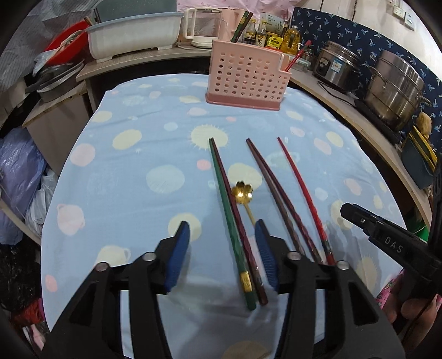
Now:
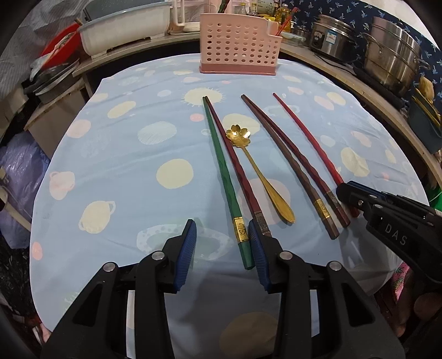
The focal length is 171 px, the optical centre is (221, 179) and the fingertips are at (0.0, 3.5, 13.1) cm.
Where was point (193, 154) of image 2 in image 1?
[201, 209]
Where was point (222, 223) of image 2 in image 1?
[227, 276]
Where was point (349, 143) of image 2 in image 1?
[339, 194]
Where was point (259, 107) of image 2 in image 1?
[263, 156]
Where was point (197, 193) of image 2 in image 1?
[206, 249]
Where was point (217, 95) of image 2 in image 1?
[223, 137]
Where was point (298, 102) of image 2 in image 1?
[299, 148]
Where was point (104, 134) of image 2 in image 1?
[110, 169]
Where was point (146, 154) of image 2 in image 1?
[156, 203]
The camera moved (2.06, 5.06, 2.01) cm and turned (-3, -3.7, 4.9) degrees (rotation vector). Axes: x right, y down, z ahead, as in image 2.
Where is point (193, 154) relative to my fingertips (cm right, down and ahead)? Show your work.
Same point in image 1: (201, 209)
Lens distortion: small
Corrected for the turn = (201, 209) rotated by (3, 3.7, -4.9) degrees = (214, 201)
Parallax in y = 201 - 154 = 47 px
Pixels from centre = 201 - 179 = 22 px
Depth = (focal length * move down - pixels from centre * move ahead) / parallax = (171 * 5.06 - 22 * 2.01) / 47 = (865.26 - 44.22) / 47 = 821.04 / 47 = 17.5 cm
Right of the camera = (x - centre x) * depth / focal length = (193 - 221) * 17.5 / 171 = -2.9 cm
Down from the camera = (y - centre y) * depth / focal length = (154 - 179) * 17.5 / 171 = -2.6 cm
Offset = (right, down, depth) - fingertips = (-2.9, -2.6, 17.5) - (0.0, 3.5, 13.1) = (-2.9, -6.1, 4.4) cm
Between the fingers? no
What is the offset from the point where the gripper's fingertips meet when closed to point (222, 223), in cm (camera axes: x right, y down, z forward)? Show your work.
Same point in image 1: (227, 276)
Lens distortion: too large to triangulate
Depth ~ 12.9 cm
Right of the camera = (x - centre x) * depth / focal length = (222 - 221) * 12.9 / 171 = 0.1 cm
Down from the camera = (y - centre y) * depth / focal length = (223 - 179) * 12.9 / 171 = 3.3 cm
Offset = (right, down, depth) - fingertips = (0.1, 3.3, 12.9) - (0.0, 3.5, 13.1) = (0.1, -0.2, -0.2) cm
Between the fingers? yes
